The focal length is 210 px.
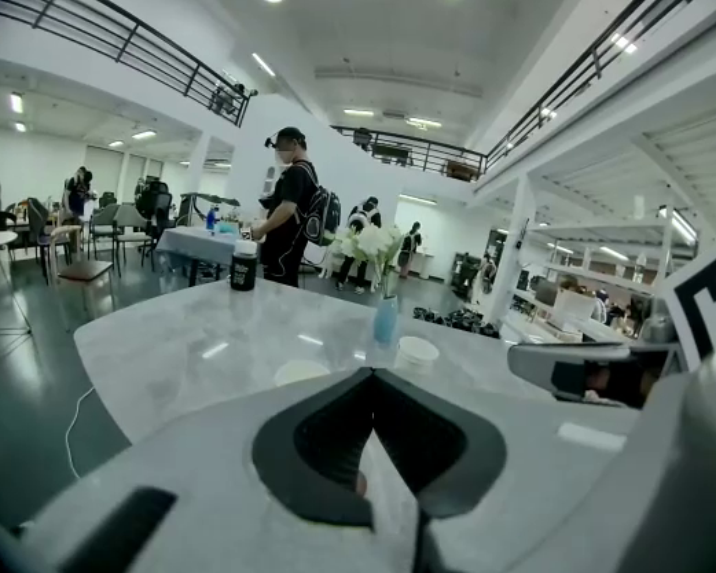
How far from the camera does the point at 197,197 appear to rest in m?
2.86

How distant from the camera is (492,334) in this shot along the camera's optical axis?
2.29 m

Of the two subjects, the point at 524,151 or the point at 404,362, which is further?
the point at 524,151

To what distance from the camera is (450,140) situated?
15.106 ft

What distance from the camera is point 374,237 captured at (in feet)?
1.49

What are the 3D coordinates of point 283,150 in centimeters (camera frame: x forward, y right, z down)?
(129.9, -56.0, -98.0)

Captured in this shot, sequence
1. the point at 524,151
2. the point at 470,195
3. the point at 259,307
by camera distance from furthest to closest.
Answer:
the point at 470,195 → the point at 524,151 → the point at 259,307

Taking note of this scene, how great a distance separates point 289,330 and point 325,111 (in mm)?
6967

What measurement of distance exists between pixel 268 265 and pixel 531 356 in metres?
1.52

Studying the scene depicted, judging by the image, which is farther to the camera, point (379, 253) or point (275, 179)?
point (275, 179)

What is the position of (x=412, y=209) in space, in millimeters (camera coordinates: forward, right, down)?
(5142, 1448, -2040)

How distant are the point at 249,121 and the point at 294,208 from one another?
4193mm

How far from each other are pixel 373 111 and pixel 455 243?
14.594 ft

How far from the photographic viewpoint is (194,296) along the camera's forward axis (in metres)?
0.52

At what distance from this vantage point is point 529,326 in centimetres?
225.4

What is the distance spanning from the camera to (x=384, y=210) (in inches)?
140.48

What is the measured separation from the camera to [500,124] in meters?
3.42

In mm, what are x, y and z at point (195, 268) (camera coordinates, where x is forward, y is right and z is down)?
(1413, -1268, -115)

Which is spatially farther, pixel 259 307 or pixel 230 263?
pixel 230 263

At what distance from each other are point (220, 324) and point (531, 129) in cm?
436.0

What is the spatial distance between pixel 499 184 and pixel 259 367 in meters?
4.32

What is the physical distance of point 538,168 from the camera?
6.247 ft

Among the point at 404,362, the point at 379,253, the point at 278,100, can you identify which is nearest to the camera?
the point at 404,362
